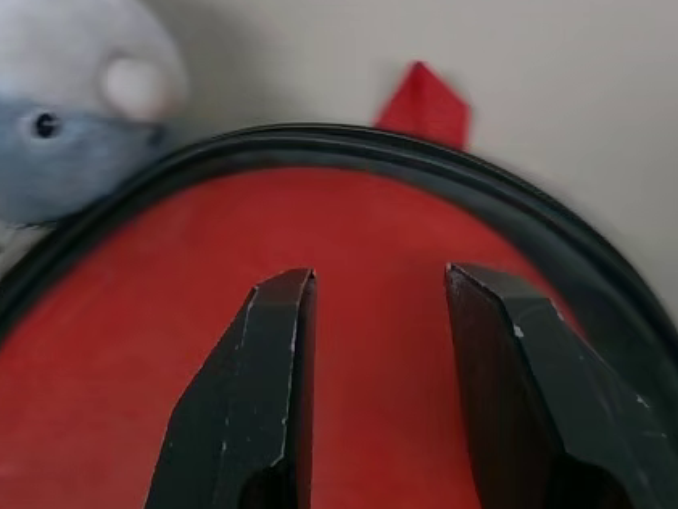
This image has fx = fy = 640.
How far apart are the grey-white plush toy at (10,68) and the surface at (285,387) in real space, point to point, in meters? Looks like 0.11 m.
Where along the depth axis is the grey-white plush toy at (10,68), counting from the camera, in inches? I'd estimate 5 in.
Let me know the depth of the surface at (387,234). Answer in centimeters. The surface at (387,234) sits about 15 cm away.
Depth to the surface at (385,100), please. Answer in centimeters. Estimated at 17 cm.
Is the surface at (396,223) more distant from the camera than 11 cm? yes
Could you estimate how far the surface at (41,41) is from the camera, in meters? 0.14 m from the camera.
